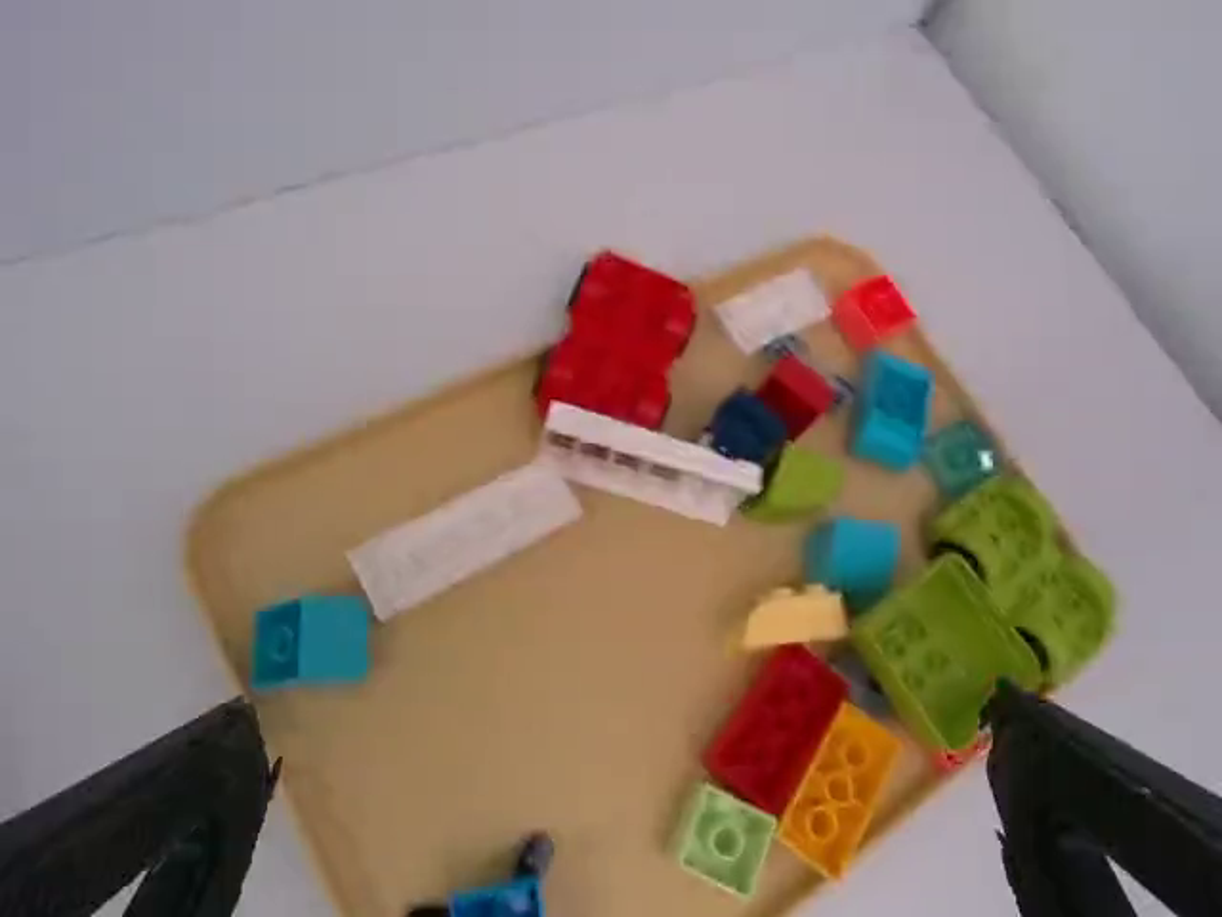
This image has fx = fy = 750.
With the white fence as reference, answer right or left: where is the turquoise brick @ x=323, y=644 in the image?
Left.
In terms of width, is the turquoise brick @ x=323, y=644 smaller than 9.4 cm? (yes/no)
Yes.
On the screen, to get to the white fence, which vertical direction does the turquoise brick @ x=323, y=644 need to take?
Up.
